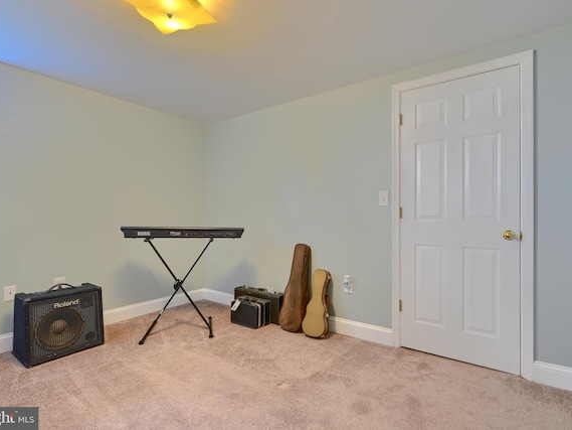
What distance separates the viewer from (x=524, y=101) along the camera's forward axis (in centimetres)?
199

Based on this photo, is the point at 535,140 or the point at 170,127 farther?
the point at 170,127

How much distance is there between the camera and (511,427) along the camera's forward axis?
60.9 inches

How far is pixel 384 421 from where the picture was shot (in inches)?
62.7

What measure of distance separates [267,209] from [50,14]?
222 centimetres

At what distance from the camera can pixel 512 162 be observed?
2.04m

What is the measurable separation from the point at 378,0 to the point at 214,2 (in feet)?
2.91

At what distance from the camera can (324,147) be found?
2.90 m

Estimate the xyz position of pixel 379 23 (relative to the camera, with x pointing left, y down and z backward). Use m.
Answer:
(-0.56, -1.15, -1.85)

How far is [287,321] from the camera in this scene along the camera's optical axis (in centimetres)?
284

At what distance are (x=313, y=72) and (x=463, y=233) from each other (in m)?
1.69

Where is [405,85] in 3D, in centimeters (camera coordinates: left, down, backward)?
(-95, -103, -244)

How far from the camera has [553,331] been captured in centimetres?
191

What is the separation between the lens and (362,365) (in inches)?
86.1

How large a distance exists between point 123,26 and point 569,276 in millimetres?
3133

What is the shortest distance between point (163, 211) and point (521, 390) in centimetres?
344

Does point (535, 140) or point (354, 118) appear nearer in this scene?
point (535, 140)

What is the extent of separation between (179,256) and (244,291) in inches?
38.3

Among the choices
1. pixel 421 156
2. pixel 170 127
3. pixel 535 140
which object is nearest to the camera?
pixel 535 140

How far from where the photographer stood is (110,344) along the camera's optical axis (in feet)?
8.33

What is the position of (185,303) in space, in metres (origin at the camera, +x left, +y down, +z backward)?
(1.19, 1.05, -3.70)

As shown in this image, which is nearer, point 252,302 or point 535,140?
point 535,140

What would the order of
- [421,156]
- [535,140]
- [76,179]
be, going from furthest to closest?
[76,179] → [421,156] → [535,140]
